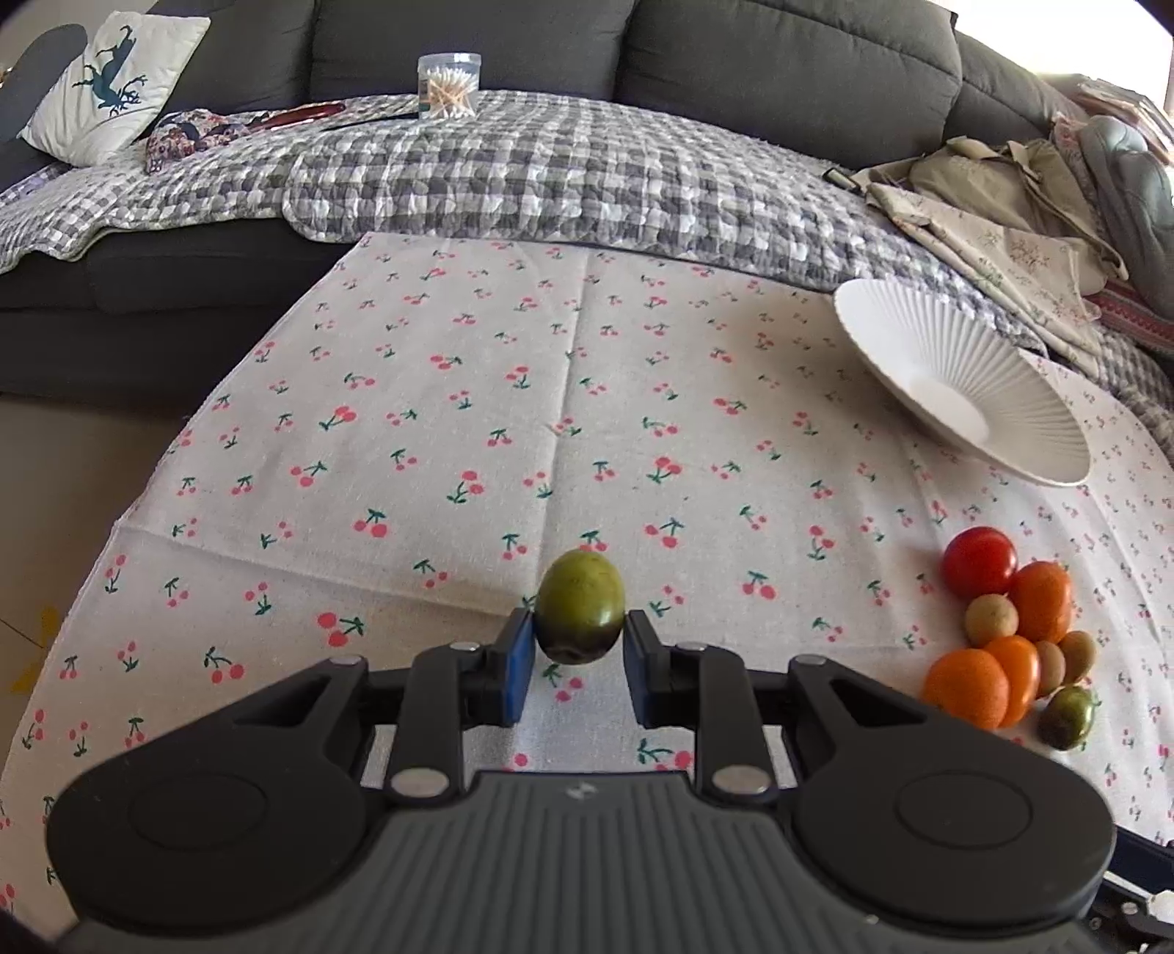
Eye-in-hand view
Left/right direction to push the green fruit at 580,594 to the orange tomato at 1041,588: right.
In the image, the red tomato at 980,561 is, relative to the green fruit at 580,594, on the right.
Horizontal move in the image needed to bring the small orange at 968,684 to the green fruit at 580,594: left.
